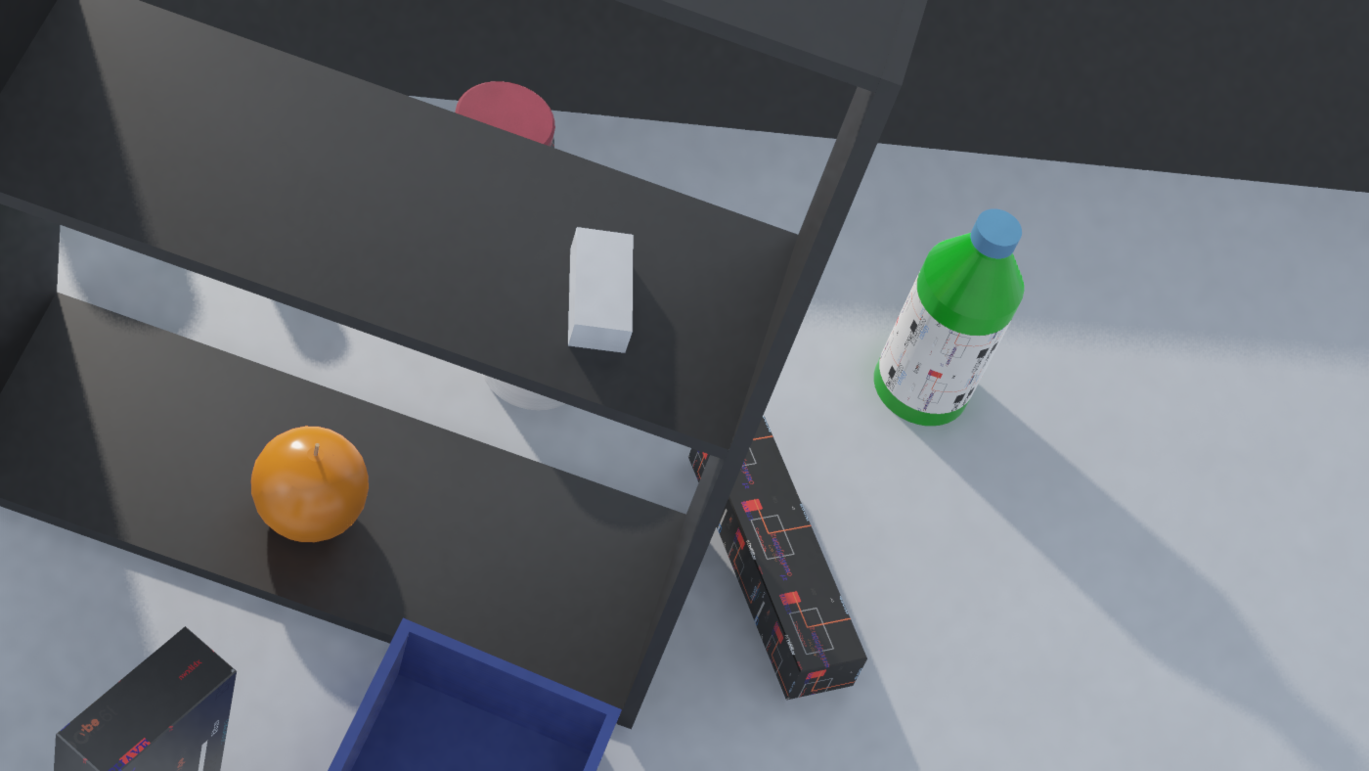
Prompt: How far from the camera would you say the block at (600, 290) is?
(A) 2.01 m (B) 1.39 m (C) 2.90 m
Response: (B)

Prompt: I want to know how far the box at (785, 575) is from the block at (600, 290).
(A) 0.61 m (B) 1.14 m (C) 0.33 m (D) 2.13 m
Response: (C)

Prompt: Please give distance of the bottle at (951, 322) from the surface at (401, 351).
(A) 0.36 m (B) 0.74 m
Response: (A)

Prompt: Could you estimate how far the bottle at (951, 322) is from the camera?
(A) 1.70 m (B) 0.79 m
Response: (A)

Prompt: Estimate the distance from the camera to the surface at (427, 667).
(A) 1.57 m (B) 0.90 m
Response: (A)

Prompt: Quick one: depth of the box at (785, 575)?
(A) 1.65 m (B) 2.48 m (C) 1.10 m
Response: (A)

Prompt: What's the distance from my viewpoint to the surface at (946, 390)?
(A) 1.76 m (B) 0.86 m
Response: (A)

